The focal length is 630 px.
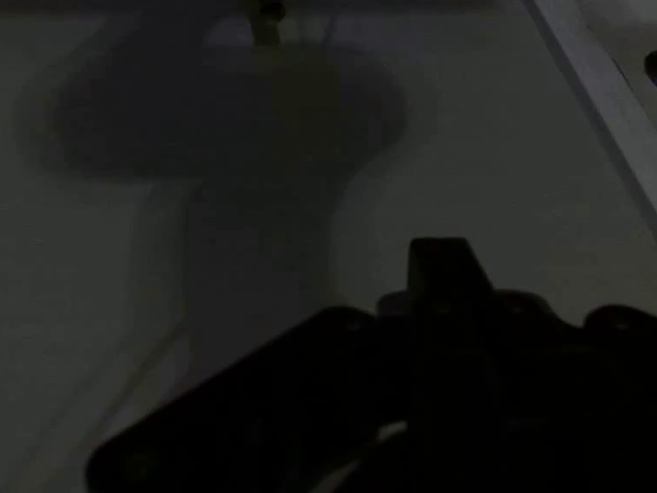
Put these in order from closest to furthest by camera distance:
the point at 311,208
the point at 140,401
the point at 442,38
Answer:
the point at 140,401, the point at 311,208, the point at 442,38

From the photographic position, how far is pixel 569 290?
1.480 feet

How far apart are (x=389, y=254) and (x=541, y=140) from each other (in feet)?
0.59

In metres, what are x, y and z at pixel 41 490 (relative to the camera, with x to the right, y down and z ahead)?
(-0.150, 0.127, 0.335)

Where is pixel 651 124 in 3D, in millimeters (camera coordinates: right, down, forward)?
(284, -108, 555)

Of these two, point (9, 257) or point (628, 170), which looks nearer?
point (9, 257)

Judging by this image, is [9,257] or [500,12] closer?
[9,257]

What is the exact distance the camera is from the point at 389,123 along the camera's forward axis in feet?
1.64

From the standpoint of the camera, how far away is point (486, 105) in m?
0.53

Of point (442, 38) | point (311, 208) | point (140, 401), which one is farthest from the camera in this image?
point (442, 38)

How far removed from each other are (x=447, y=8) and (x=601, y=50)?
0.15 meters

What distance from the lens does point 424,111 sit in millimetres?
512

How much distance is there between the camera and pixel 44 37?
0.48m

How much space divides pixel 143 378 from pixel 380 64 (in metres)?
0.32

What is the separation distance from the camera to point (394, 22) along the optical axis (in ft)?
1.83

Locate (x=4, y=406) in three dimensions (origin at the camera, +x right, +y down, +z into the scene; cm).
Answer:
(-17.8, 8.8, 35.2)

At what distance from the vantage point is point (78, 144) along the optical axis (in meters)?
0.44

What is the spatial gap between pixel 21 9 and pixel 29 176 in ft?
0.52

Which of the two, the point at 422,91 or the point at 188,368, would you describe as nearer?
the point at 188,368

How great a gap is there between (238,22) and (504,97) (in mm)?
233

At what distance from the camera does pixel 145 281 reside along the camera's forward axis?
0.40 meters

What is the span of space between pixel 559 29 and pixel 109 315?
0.47 m

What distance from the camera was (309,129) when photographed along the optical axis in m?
0.48
